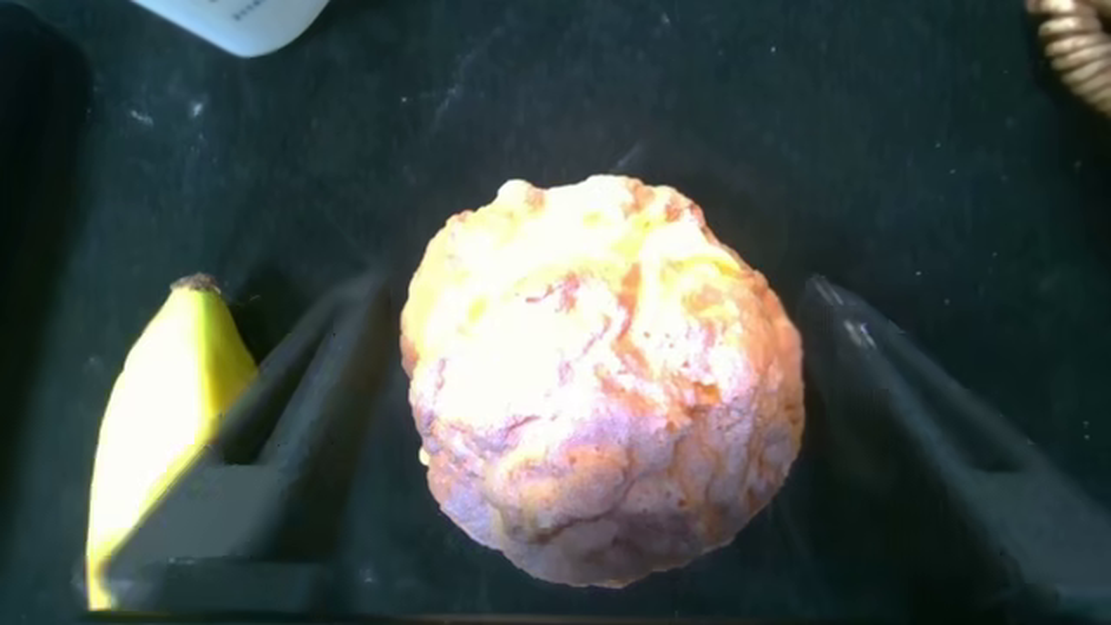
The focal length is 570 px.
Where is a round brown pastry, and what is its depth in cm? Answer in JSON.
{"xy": [603, 349], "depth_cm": 8.3}
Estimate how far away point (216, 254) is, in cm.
13.7
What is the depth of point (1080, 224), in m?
0.117
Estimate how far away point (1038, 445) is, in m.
0.122
